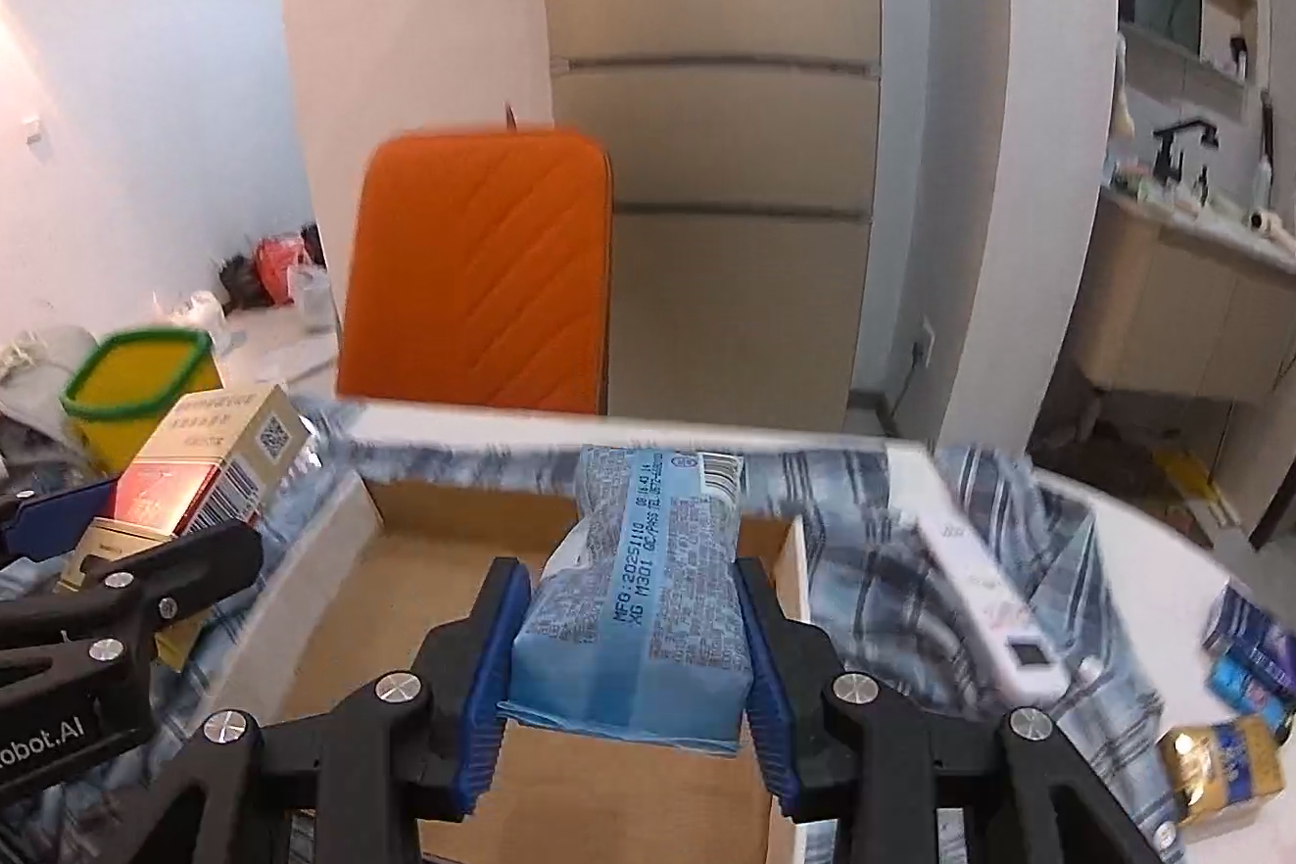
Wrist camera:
Question: Looking at this photo, what's the depth of the open box?
Answer: approximately 209 mm

Question: Can I get the width of the blue pack?
Answer: approximately 36 mm

Question: How far does the blue pack @ (637,600) sit from the open box @ (529,795)?
Answer: approximately 172 mm

